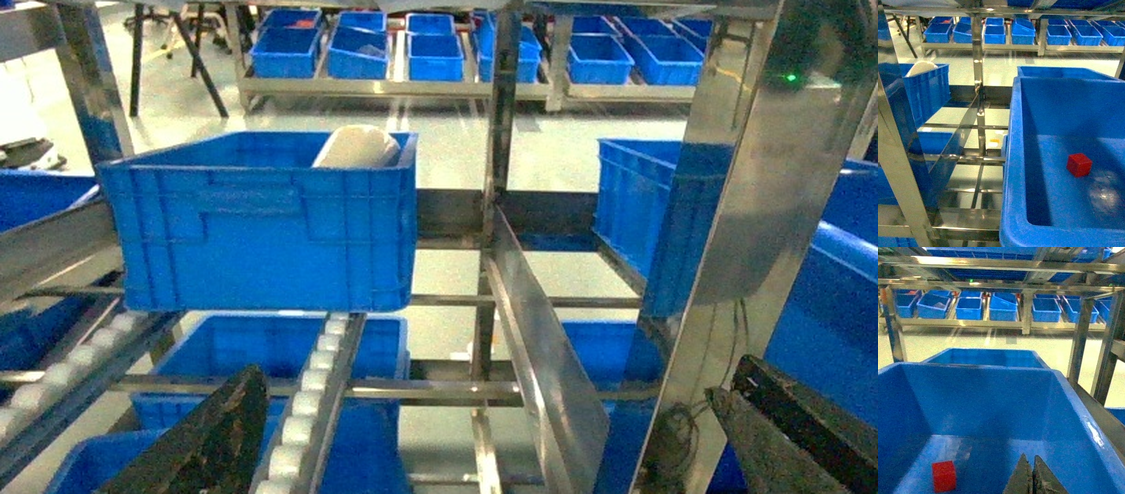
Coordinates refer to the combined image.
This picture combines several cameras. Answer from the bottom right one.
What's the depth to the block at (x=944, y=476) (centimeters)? 41.1 cm
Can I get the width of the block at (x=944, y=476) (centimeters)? 3.7 cm
